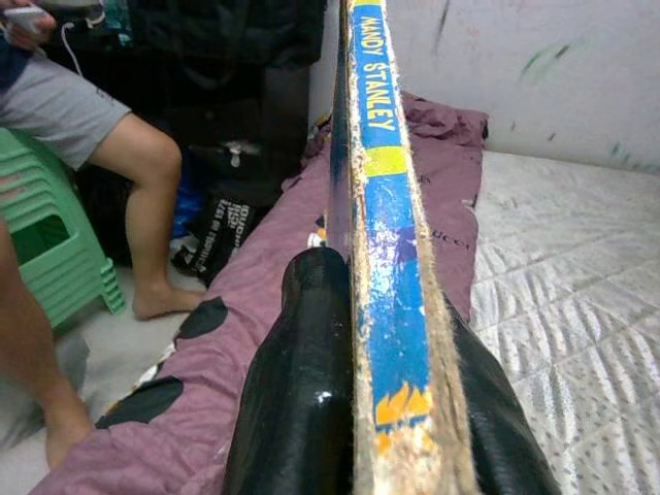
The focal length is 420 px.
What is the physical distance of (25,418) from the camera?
2.878ft

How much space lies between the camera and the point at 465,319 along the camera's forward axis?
617 mm

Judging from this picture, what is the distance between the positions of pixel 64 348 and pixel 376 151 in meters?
1.177

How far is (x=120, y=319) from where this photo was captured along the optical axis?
1099mm

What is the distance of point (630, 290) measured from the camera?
727 millimetres

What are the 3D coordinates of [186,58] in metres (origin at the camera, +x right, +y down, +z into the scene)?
(-0.348, -0.451, 0.993)

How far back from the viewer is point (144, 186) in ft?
3.125

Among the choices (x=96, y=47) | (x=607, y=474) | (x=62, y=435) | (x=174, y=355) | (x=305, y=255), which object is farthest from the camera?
(x=96, y=47)

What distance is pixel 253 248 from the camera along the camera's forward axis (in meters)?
0.756

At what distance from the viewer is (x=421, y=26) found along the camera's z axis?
1208 mm

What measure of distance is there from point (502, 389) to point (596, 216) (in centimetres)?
107.7

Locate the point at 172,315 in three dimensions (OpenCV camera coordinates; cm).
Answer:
(-42.8, 18.1, 112.1)

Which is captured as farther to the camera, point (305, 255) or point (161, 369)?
point (161, 369)

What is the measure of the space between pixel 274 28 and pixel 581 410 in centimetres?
92.7

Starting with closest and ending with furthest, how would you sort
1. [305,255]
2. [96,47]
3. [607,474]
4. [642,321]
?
[305,255] < [607,474] < [642,321] < [96,47]

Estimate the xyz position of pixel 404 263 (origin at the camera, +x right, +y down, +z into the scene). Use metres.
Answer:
(0.011, 0.002, 0.064)

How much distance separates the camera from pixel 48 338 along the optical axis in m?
0.786

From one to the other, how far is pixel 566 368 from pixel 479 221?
0.409 m

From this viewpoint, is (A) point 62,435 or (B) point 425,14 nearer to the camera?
(A) point 62,435

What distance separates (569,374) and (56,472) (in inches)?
23.80

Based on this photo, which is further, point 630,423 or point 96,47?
point 96,47

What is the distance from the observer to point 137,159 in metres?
0.915
